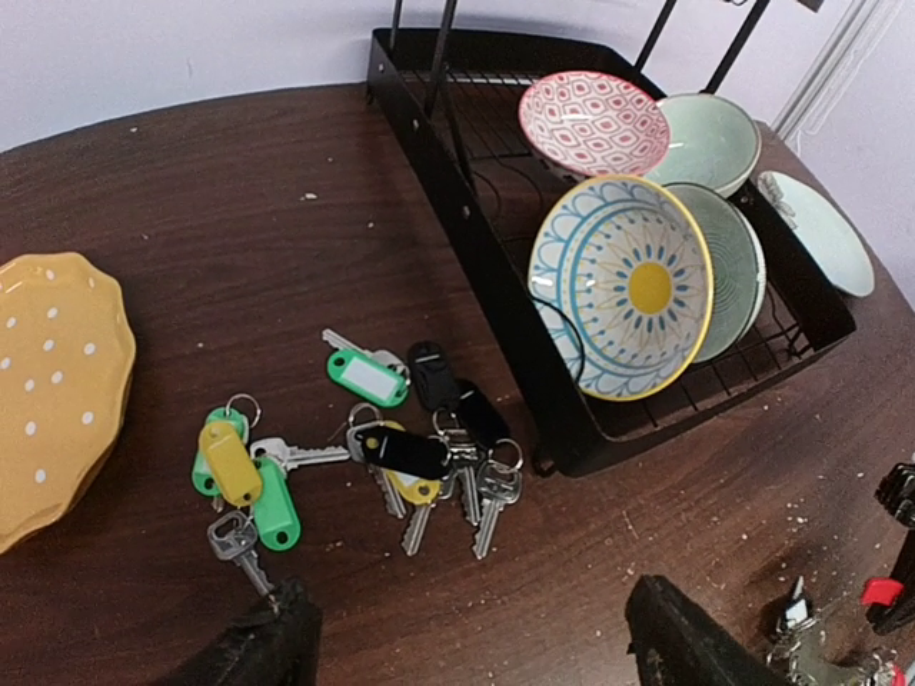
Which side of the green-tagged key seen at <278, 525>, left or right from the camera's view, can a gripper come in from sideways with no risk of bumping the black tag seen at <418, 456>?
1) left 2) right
1) left
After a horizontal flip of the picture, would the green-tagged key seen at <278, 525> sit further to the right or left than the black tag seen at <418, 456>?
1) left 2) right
2) right
